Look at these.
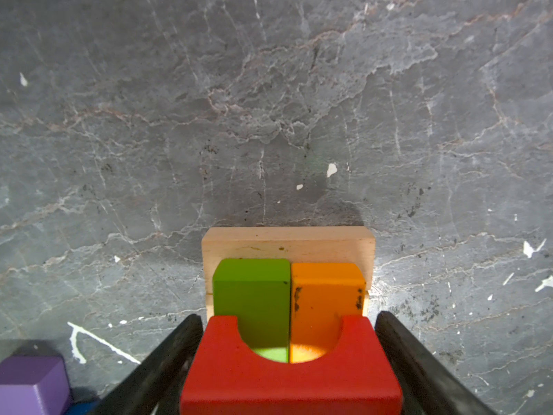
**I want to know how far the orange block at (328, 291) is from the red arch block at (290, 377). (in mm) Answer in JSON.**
{"answer_mm": 30}

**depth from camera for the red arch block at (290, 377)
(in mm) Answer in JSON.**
{"answer_mm": 69}

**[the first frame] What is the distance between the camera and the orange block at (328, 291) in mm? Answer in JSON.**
{"answer_mm": 89}

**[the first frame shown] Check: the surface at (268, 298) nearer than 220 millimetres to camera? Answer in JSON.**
{"answer": true}

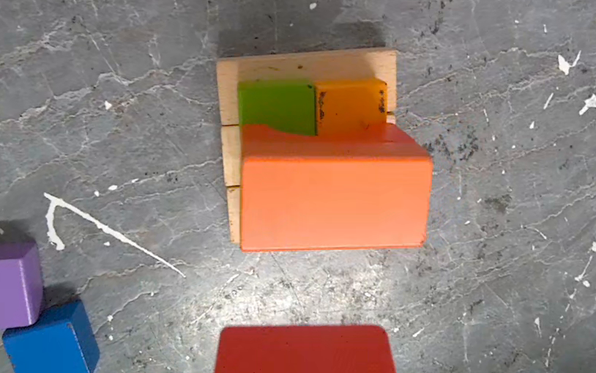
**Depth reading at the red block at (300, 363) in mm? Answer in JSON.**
{"answer_mm": 86}

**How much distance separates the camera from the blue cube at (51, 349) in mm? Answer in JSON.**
{"answer_mm": 225}

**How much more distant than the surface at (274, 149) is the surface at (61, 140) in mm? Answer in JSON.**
{"answer_mm": 59}

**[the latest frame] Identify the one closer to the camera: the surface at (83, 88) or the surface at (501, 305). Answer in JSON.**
{"answer": "surface at (83, 88)"}

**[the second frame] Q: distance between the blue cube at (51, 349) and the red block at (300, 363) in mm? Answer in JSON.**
{"answer_mm": 179}

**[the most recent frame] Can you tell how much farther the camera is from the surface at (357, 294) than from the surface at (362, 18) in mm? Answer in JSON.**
{"answer_mm": 44}

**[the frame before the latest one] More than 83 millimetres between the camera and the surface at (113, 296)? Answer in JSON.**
{"answer": true}

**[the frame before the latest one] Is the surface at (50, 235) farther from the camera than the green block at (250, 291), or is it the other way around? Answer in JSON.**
{"answer": "surface at (50, 235)"}

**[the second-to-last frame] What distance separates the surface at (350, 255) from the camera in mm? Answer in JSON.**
{"answer_mm": 101}

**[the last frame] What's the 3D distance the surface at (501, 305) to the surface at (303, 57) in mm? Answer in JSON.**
{"answer_mm": 164}

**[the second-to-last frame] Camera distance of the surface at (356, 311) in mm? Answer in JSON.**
{"answer_mm": 91}

